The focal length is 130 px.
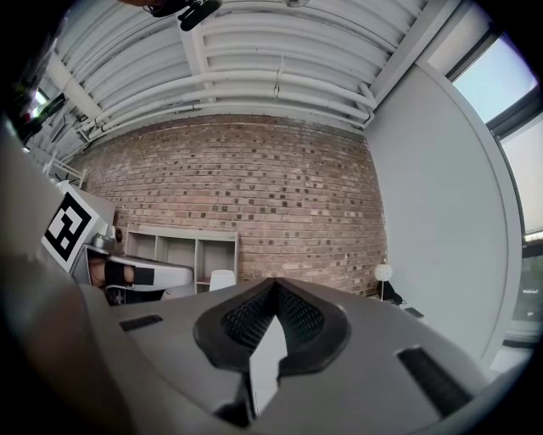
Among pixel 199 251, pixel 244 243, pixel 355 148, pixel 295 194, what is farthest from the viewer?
pixel 355 148

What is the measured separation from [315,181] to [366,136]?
3.617 ft

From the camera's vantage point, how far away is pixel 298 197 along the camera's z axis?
1.007 m

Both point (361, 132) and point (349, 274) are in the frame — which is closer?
point (349, 274)

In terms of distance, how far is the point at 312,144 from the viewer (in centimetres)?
113.8

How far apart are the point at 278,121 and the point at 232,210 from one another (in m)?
1.024

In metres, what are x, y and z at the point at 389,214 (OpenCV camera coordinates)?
(1.153, -0.023, 1.047)

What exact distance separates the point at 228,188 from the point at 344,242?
1031 mm

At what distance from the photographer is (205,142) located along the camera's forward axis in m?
1.016

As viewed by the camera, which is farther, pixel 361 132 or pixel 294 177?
pixel 361 132

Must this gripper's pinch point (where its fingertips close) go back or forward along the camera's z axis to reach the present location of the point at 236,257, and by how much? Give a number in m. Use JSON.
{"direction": "forward", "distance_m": 0.630}

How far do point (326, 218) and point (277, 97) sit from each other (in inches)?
46.21

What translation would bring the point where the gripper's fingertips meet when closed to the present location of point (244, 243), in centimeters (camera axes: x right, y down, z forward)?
(-20.6, 13.7, 78.8)

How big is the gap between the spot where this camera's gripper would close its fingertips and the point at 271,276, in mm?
852

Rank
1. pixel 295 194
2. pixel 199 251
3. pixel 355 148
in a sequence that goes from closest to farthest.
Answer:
1. pixel 199 251
2. pixel 295 194
3. pixel 355 148

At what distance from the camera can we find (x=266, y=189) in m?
0.988

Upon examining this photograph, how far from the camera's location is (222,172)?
976 millimetres

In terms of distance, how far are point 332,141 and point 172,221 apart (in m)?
1.670

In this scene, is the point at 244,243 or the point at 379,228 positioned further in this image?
the point at 379,228

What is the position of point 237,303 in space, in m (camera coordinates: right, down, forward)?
(-0.020, 0.048, 0.061)

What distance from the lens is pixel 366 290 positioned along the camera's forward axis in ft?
3.063

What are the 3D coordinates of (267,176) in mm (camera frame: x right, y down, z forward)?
(-56, -327, 1012)

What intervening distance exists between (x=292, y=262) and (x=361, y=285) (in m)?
0.688

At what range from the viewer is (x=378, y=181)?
1164 millimetres

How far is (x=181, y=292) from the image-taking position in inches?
27.64

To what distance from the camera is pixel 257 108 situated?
1.144 meters

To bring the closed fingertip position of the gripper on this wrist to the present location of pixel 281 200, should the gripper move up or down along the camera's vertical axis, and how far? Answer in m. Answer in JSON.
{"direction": "up", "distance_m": 0.175}
